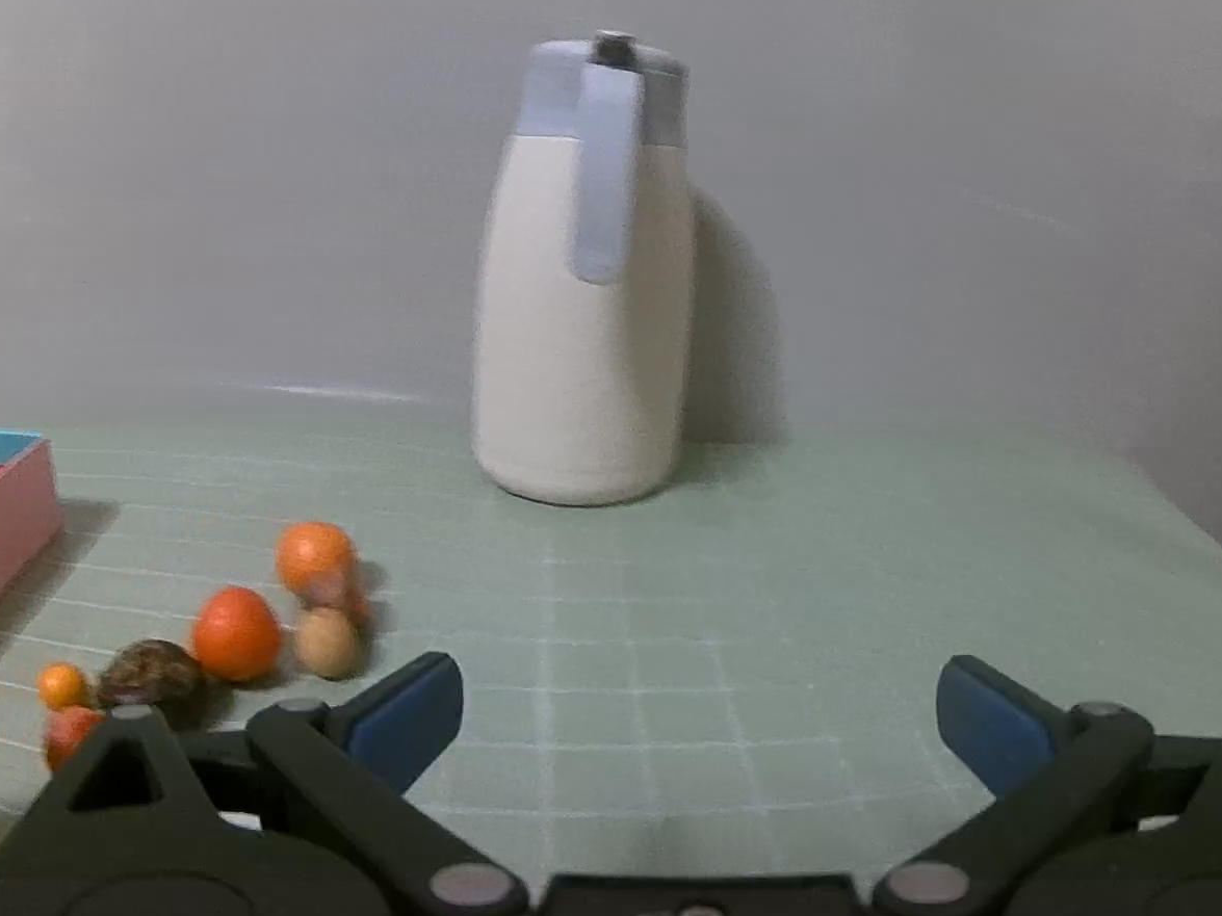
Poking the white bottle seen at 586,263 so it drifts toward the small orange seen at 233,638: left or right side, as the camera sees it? right
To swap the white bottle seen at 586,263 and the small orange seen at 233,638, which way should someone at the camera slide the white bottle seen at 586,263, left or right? left
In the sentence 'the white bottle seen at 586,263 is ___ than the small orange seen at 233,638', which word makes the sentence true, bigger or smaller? bigger
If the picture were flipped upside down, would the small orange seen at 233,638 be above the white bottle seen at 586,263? yes
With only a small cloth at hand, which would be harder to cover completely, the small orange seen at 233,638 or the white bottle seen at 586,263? the white bottle
